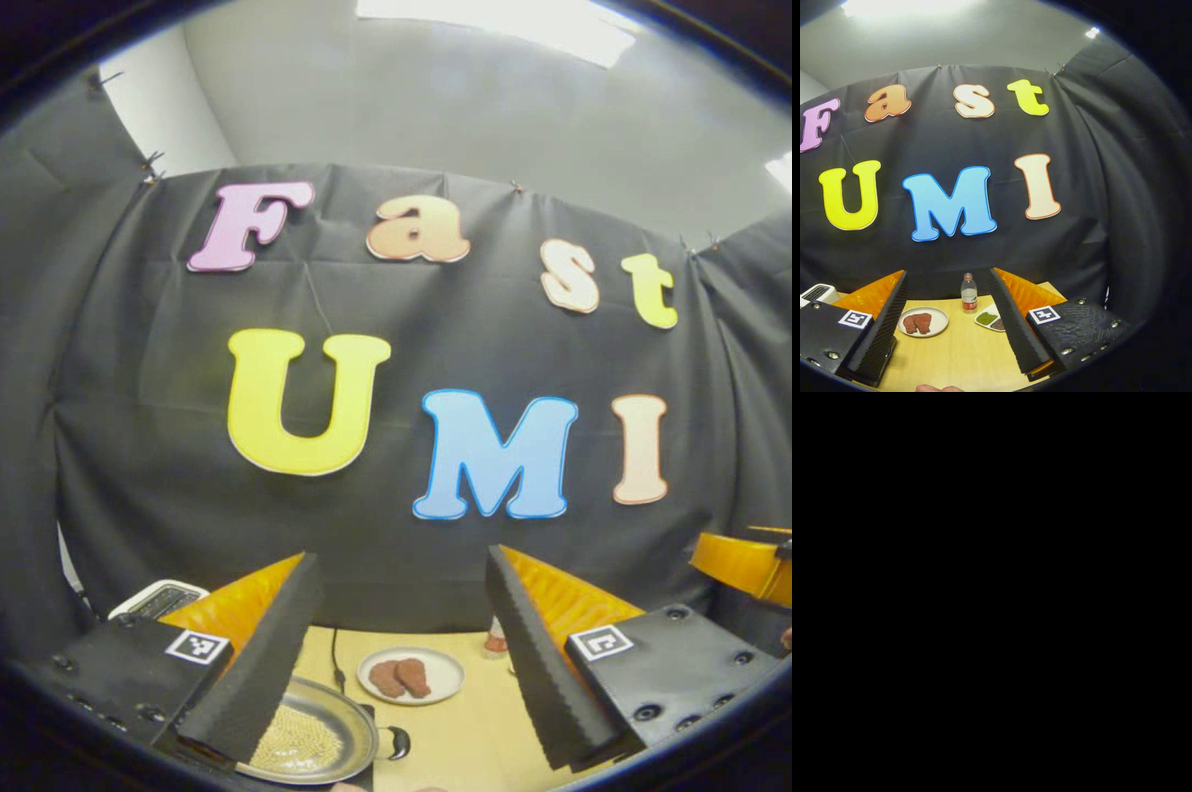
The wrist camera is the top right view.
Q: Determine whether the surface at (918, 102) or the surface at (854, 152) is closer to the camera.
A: the surface at (854, 152)
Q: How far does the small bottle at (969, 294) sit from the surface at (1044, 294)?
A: 22.1 inches
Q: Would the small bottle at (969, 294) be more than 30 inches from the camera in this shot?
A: no
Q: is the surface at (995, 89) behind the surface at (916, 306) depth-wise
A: yes
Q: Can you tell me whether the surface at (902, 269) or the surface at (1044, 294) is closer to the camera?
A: the surface at (1044, 294)
